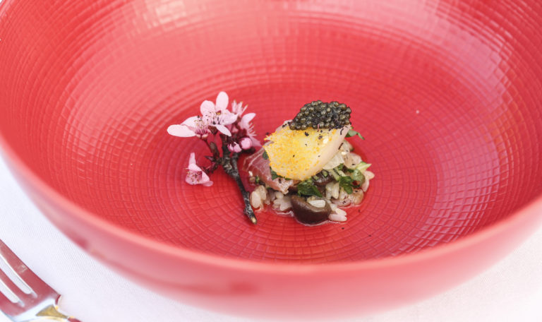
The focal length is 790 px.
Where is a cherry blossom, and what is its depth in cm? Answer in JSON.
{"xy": [196, 173], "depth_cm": 37.9}
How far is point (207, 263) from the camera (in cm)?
26.4
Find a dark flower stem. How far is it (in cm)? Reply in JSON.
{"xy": [235, 174], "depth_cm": 38.3}
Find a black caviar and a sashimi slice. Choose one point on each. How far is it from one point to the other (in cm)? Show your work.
Black caviar: pixel (322, 116), depth: about 35.5 cm
Sashimi slice: pixel (265, 171), depth: about 37.5 cm
Offset in the image plane: about 3.6 cm
Depth offset = 37.5 - 35.5 = 2.0 cm
Total distance = sqrt(offset in the image plane^2 + depth offset^2) = sqrt(3.6^2 + 2.0^2) = 4.1 cm
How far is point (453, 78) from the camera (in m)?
0.41
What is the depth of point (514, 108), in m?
0.38
